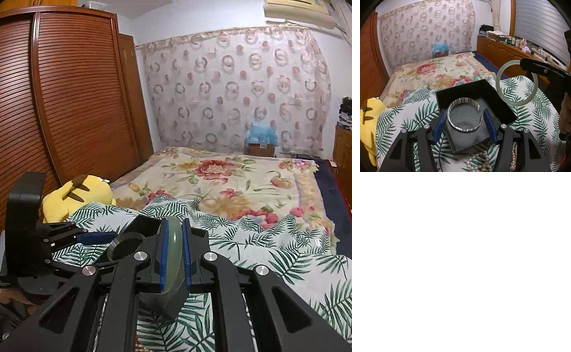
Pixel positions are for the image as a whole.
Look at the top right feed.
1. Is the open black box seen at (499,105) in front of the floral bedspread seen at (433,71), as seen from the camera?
Yes.
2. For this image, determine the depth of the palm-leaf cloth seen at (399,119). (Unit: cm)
16.5 cm.
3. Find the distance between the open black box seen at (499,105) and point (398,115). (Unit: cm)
28.1 cm.
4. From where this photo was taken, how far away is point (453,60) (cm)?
107.5 cm.
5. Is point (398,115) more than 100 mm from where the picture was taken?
Yes.
